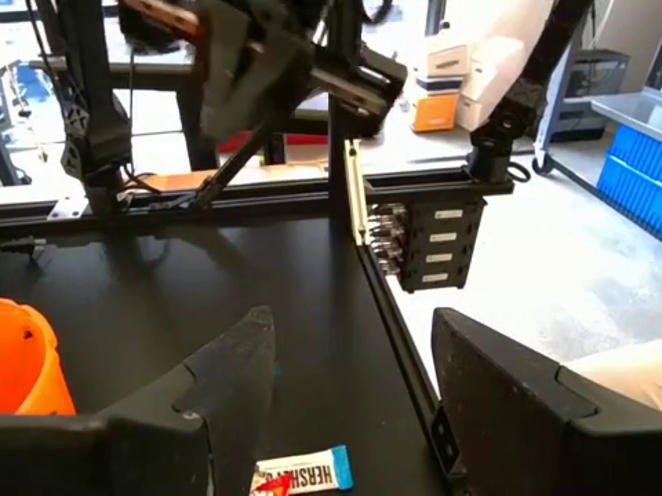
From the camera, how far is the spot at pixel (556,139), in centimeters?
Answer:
approximately 303.5 cm
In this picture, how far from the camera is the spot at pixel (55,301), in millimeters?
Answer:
approximately 515 mm
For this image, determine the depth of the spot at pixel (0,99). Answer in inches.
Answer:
approximately 77.0 in
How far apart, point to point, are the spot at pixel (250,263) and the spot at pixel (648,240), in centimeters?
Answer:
approximately 222.8 cm
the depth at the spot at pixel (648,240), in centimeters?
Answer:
approximately 215.8 cm
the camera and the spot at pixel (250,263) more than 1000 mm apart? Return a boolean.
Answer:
false
